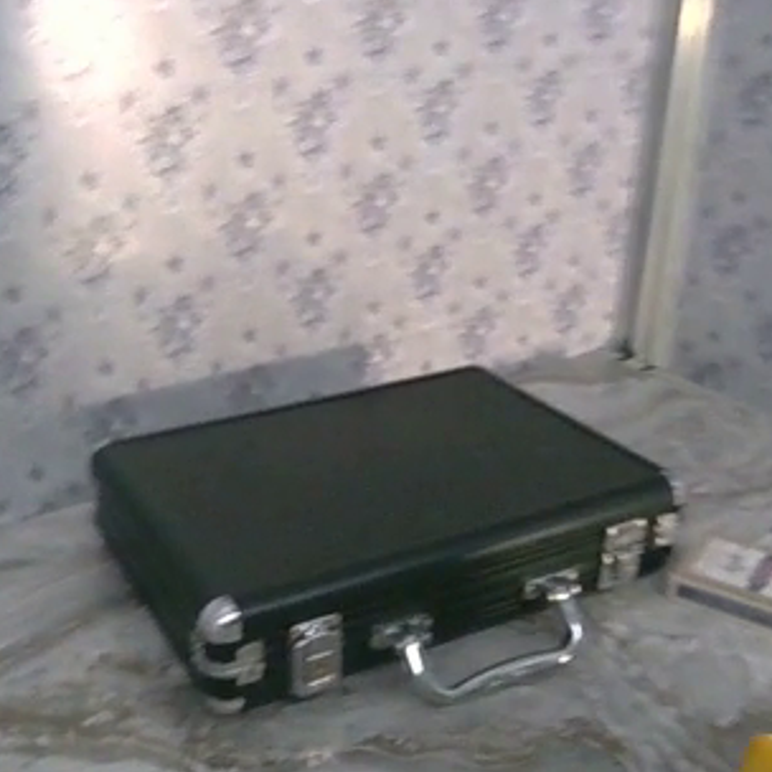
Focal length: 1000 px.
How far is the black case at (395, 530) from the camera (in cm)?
56.7
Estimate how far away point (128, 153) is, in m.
0.647
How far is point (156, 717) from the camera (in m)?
0.490
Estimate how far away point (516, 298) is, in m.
0.887
